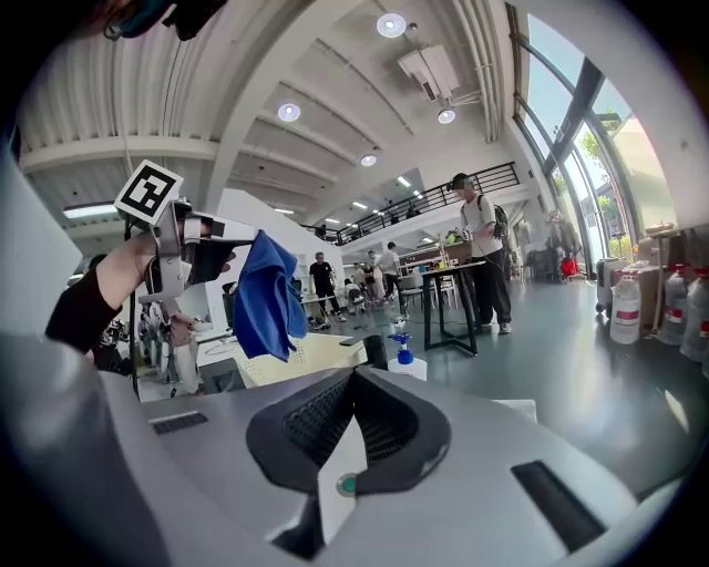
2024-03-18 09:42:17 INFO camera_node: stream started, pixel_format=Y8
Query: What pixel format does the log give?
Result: The pixel format is Y8.
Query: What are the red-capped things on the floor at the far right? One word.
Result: Bottles
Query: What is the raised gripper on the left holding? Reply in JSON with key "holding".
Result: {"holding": "blue cloth"}
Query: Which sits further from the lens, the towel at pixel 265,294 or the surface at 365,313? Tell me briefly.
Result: The surface at 365,313, by depth.
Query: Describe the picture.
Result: A fisheye view of a bright indoor workspace with people around tables, where a hand-held gripper on the left holds up a blue cloth and another gripper's black jaws sit in the foreground.
